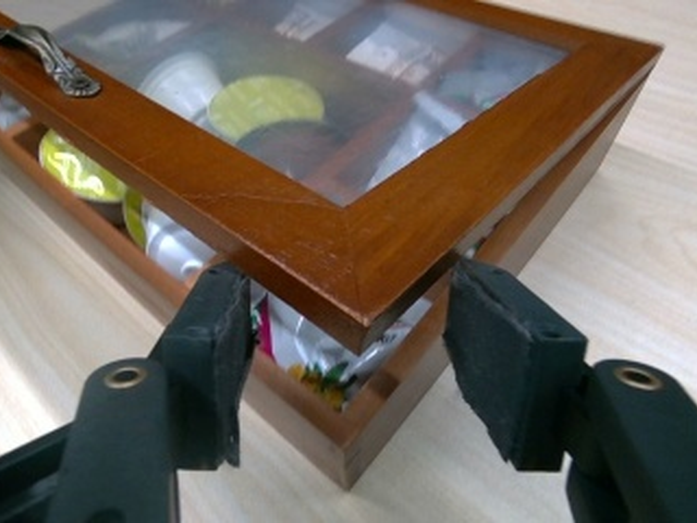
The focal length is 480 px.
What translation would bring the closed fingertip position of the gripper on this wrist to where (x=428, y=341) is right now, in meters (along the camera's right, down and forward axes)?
(0.022, 0.015, 0.016)

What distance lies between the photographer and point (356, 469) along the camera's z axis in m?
0.140

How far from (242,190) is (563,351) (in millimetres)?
65

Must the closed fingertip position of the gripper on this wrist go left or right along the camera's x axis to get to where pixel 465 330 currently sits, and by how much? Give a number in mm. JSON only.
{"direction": "right", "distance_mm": 22}

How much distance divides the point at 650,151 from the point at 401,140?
5.93 inches

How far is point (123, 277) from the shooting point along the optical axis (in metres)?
0.181

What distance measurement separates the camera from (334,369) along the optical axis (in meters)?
0.142

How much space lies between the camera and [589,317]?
19.1 cm

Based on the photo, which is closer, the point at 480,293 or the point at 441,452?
the point at 480,293

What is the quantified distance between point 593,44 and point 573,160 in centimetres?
6.3

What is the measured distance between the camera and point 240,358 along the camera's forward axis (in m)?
0.084

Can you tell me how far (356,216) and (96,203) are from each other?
0.139 metres

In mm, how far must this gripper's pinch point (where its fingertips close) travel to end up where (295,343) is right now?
40

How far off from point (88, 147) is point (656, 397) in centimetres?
12.8

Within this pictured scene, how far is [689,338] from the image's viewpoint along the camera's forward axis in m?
0.186

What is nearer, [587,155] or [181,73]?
[587,155]

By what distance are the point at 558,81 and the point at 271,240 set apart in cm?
13.7

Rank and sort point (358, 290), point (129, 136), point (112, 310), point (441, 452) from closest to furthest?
point (358, 290)
point (129, 136)
point (441, 452)
point (112, 310)

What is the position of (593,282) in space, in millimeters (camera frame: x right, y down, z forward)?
(99, 8, 202)

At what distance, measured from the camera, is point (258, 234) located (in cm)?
8.9

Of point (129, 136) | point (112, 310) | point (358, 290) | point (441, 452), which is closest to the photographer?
point (358, 290)

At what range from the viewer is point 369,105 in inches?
7.47

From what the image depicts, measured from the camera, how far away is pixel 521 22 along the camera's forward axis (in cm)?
21.8

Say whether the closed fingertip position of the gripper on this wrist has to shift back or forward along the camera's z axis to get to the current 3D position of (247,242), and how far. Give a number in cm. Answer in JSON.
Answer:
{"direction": "back", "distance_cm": 2.6}

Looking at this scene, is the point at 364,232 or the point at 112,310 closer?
the point at 364,232

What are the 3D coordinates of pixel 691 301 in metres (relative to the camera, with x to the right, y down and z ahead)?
(0.133, 0.016, 0.195)

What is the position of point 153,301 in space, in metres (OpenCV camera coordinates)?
(-0.070, 0.014, 0.163)
